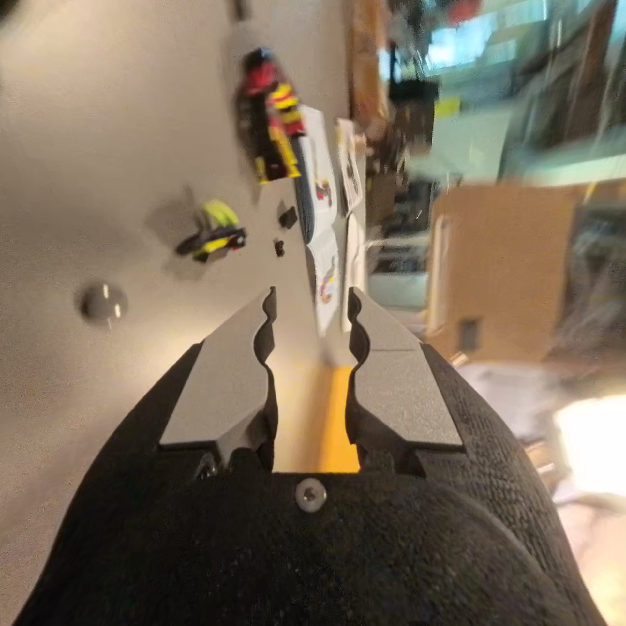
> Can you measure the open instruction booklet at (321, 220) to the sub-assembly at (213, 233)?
19.9 centimetres.
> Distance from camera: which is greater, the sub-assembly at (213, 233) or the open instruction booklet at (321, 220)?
The open instruction booklet.
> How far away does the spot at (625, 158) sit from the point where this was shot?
273.6 centimetres.
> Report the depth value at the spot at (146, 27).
11.7 centimetres.
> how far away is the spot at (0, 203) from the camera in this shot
8.1 centimetres.
